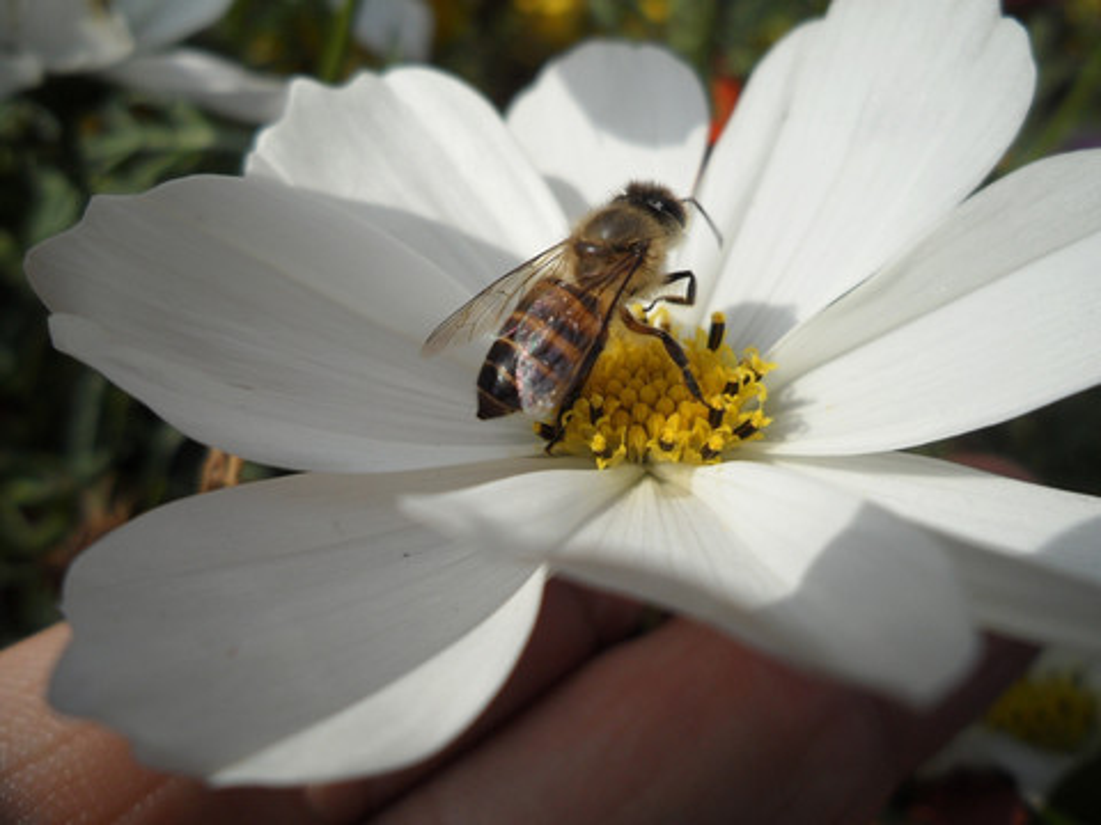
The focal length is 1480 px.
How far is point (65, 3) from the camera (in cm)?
9.1
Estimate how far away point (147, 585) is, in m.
0.061
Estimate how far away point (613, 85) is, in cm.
8.4
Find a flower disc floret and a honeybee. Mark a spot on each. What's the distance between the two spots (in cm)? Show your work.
Flower disc floret: pixel (664, 402), depth ≈ 7.1 cm
Honeybee: pixel (574, 305), depth ≈ 6.8 cm
Difference in the image plane ≈ 0.6 cm
Depth difference = 7.1 − 6.8 = 0.3 cm
Straight-line distance = √(difference in the image plane² + depth difference²) = √(0.6² + 0.3²) = 0.7 cm
